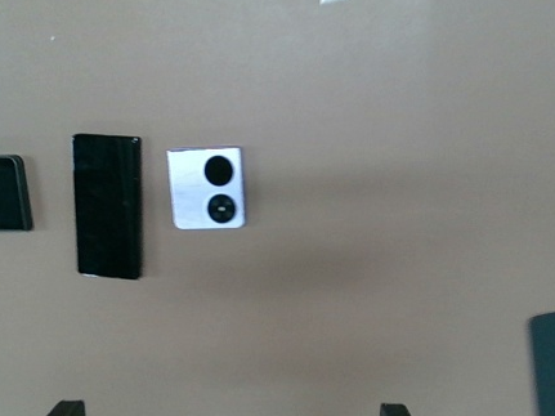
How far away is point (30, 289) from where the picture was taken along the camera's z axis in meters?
0.568

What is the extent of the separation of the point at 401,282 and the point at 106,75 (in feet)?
1.248

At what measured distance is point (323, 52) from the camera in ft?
1.615

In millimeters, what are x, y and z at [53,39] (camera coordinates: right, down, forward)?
(-224, -168, 496)

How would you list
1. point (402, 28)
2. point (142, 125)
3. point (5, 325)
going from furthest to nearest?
point (5, 325) > point (142, 125) > point (402, 28)

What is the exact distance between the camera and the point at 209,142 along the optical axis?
519mm

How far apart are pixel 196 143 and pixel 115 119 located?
0.088m

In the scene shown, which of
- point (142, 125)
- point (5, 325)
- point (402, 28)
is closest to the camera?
point (402, 28)

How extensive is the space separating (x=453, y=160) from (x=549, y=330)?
0.748ft

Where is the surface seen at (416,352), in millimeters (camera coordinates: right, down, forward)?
(160, 166, 572)

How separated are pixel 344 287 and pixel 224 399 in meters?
0.205

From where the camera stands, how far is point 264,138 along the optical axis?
1.692 ft

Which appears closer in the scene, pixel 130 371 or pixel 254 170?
pixel 254 170

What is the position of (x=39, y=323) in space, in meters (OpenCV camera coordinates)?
(-0.283, 0.138, 0.578)

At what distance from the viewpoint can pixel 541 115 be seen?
50.1cm

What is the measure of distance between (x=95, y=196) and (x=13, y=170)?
89mm

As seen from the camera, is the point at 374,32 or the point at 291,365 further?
the point at 291,365

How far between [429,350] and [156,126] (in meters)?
0.393

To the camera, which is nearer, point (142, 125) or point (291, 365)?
point (142, 125)

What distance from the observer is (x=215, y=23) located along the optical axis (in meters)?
0.488

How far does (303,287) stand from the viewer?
0.556 metres

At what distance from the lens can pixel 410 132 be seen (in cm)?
50.9

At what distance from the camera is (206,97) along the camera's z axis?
507 mm
